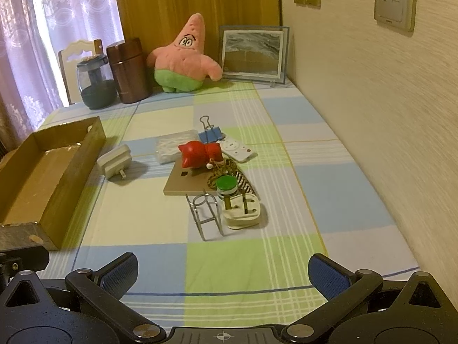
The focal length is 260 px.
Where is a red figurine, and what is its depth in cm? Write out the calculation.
Pixel: (197, 154)
Edges: (181, 154), (222, 155)
Span in the image = √((222 - 181)² + (155 - 154)²) = 41 px
Actual span ≈ 6.6 cm
Distance = focal length · actual span / span in the image = 260 · 6.6 / 41 = 41.9 cm
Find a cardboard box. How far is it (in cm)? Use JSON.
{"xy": [28, 205], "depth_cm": 42.5}
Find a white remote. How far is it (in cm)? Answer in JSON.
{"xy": [232, 148], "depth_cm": 46.6}
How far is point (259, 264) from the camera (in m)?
0.301
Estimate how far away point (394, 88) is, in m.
0.274
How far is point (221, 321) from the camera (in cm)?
25.2
